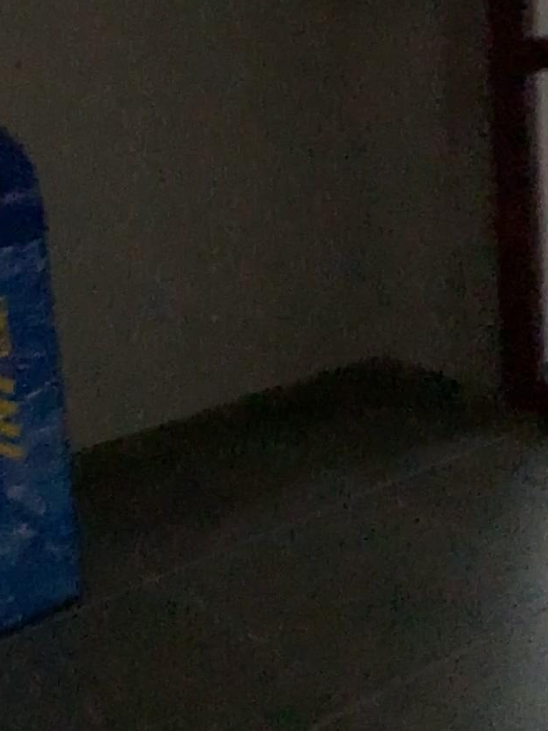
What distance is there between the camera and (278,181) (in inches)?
164

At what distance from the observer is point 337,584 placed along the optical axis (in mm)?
3167

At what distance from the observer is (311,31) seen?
4.13m

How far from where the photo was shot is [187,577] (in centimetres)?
325

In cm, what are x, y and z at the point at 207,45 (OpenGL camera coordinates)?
(-19, 92, -390)

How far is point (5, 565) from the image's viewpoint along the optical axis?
9.87 ft

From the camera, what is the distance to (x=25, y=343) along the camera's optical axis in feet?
9.62

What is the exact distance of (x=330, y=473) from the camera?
3.77 metres

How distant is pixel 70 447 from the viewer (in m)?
3.93

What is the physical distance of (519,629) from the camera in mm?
2913

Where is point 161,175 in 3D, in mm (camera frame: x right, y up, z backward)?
(-319, 540, -3891)
